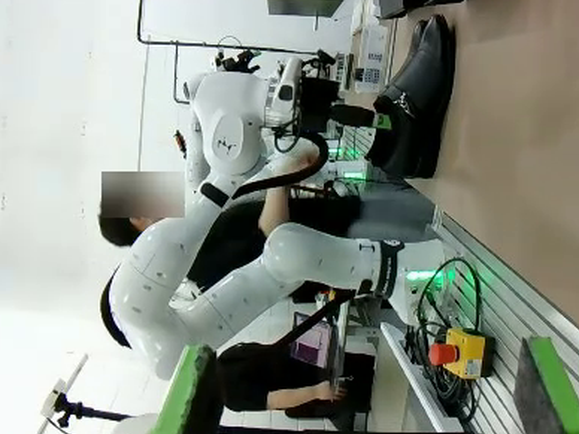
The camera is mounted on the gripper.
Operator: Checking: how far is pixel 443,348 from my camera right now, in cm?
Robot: about 86.5cm
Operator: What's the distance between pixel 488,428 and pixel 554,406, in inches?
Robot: about 33.6in
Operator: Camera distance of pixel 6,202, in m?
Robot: about 4.512m
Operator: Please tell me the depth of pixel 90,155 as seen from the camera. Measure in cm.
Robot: about 455.1cm
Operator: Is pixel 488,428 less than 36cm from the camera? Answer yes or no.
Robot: no
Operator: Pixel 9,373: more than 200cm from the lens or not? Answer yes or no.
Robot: yes
